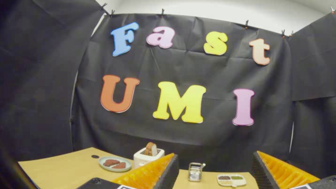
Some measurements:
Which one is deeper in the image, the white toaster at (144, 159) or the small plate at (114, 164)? the small plate
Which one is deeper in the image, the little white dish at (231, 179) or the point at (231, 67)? the point at (231, 67)
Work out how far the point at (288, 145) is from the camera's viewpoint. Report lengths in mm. approximately 810mm
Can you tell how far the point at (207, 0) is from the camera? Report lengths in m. approximately 1.645m
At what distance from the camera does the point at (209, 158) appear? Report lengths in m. approximately 0.917m
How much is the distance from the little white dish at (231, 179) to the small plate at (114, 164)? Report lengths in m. approximately 0.670m
